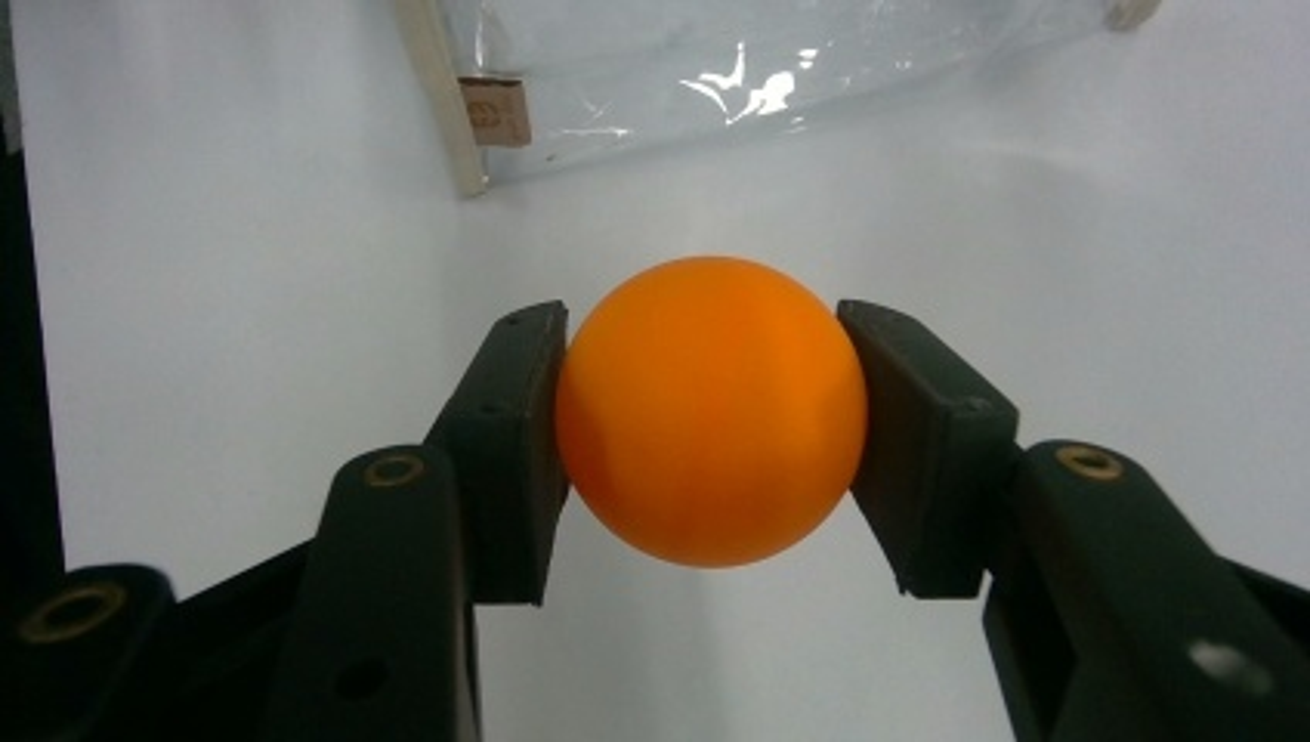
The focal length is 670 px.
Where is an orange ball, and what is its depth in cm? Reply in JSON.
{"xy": [712, 406], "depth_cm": 8.3}
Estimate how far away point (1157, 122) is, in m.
0.23
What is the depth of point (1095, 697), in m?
0.06
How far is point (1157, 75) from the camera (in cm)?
23.5
